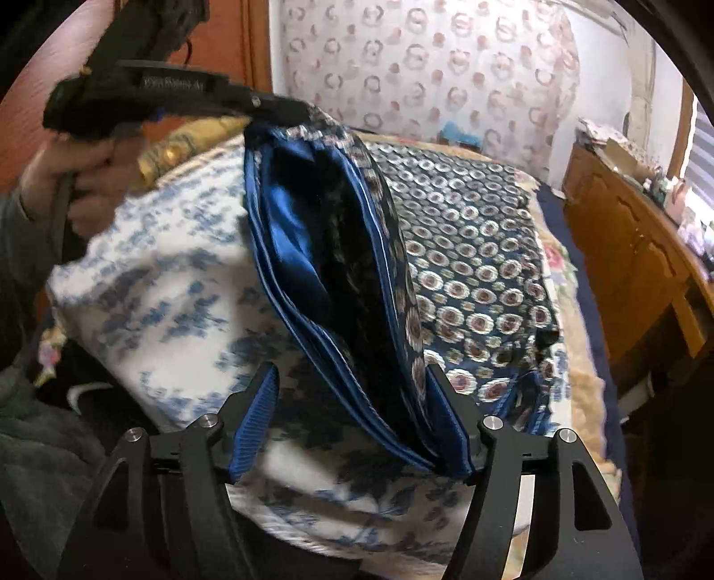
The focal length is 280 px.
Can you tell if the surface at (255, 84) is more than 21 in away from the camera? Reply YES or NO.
YES

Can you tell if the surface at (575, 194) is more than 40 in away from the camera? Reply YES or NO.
YES

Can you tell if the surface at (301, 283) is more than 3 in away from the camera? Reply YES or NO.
YES

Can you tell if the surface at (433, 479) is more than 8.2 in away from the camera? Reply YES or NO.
NO

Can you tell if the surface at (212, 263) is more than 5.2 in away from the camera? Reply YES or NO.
YES

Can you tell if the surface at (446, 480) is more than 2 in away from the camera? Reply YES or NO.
YES

